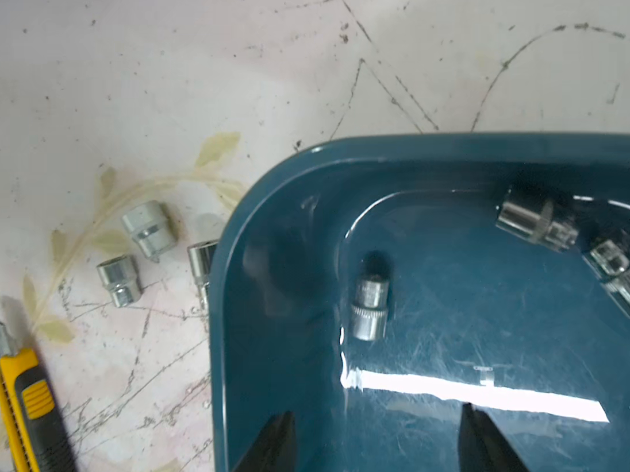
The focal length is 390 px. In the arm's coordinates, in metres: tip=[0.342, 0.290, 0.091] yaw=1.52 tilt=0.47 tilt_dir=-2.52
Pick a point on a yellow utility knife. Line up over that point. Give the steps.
Yellow utility knife: at (31, 419)
Where the gripper would land: (426, 326)
Offset right in the image ≈ -0.241 m
Offset up in the image ≈ -0.081 m
Image right, in the arm's axes = (cos(yaw), sin(yaw)) = (cos(1.52), sin(1.52)) = (0.051, 0.999)
Image up, in the arm's axes = (-sin(yaw), cos(yaw)) = (-0.999, 0.051)
Move = offset right × image right + offset up × image up = -0.241 × (0.051, 0.999) + (-0.081) × (-0.999, 0.051) = (0.069, -0.245) m
Target = tip + move = (0.342, 0.290) + (0.069, -0.245) = (0.411, 0.045) m
Length of the move = √(0.069² + (-0.245)²) = 0.255 m
Lined up before the move (within 0.02 m)? 0.255 ≥ 0.02, so no
